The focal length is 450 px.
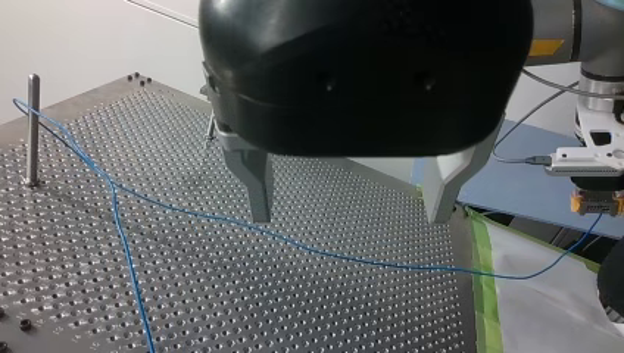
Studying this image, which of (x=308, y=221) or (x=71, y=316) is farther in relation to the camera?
(x=308, y=221)

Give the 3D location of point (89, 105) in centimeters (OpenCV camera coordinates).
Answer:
(-42.4, -15.9, 83.6)

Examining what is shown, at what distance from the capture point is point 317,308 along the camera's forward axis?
0.590 m

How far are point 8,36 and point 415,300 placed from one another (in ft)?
5.468

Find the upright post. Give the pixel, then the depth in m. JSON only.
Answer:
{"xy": [31, 128], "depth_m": 0.566}

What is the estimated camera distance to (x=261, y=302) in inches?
22.28

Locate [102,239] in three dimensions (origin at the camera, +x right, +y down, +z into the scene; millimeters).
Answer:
(-272, 61, 568)

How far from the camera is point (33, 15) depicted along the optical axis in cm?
150.2

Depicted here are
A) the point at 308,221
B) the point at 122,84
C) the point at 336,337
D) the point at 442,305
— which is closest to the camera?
the point at 336,337

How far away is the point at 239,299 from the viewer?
55.8cm

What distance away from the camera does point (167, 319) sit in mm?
499

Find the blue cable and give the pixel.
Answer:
(324,255)

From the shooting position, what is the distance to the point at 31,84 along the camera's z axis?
1.754ft

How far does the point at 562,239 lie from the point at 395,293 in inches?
40.94

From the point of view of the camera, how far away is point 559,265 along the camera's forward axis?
3.097 ft

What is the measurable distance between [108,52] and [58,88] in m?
0.268

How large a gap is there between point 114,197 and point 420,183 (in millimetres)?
673

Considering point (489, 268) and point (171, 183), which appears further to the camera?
point (489, 268)

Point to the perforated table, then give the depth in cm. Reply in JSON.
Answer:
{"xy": [221, 309], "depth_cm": 53.6}

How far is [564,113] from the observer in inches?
56.78
